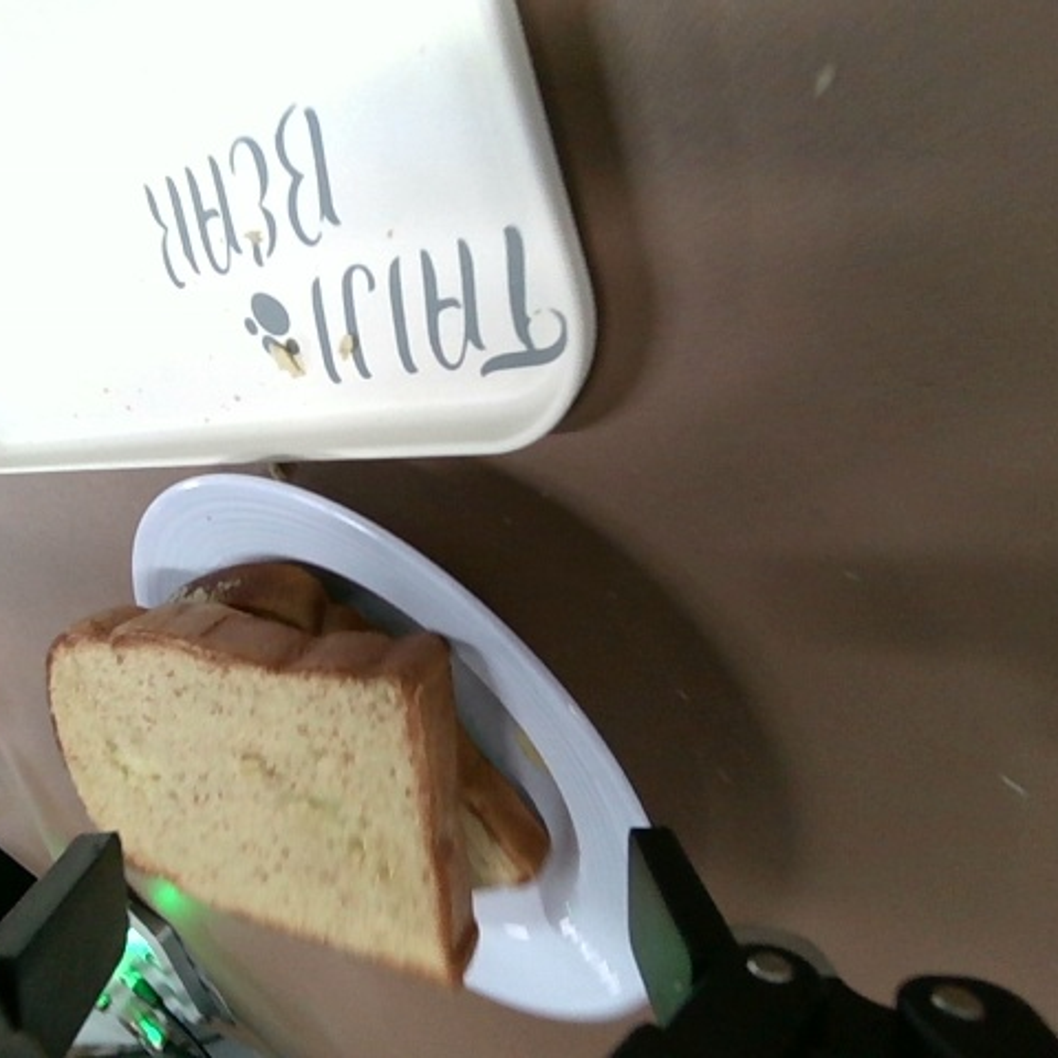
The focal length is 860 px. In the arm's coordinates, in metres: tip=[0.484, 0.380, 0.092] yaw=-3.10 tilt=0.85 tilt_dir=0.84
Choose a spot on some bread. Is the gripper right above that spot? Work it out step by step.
Bread: pixel (270, 765)
Where the gripper would land: (541, 661)
Error right in the image: about -0.065 m
Error up in the image: about -0.056 m
Image right, in the arm's axes = (cos(yaw), sin(yaw)) = (cos(-3.10), sin(-3.10)) = (-0.999, -0.042)
Image up, in the arm's axes = (-sin(yaw), cos(yaw)) = (0.042, -0.999)
Move = error right * image right + error up * image up = -0.065 * (-0.999, -0.042) + (-0.056) * (0.042, -0.999) = (0.063, 0.059) m
Target = tip + move = (0.484, 0.380) + (0.063, 0.059) = (0.547, 0.439) m
Length of the move = sqrt(0.063^2 + 0.059^2) = 0.086 m
Lined up (within 0.02 m)? 0.086 >= 0.02, so no
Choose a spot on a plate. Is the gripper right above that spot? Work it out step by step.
Plate: pixel (554, 937)
Where the gripper would land: (541, 661)
Error right in the image: about 0.013 m
Error up in the image: about -0.127 m
Image right, in the arm's axes = (cos(yaw), sin(yaw)) = (cos(-3.10), sin(-3.10)) = (-0.999, -0.042)
Image up, in the arm's axes = (-sin(yaw), cos(yaw)) = (0.042, -0.999)
Move = error right * image right + error up * image up = 0.013 * (-0.999, -0.042) + (-0.127) * (0.042, -0.999) = (-0.018, 0.126) m
Target = tip + move = (0.484, 0.380) + (-0.018, 0.126) = (0.466, 0.506) m
Length of the move = sqrt((-0.018)^2 + 0.126^2) = 0.127 m
Lined up (within 0.02 m)? 0.127 >= 0.02, so no
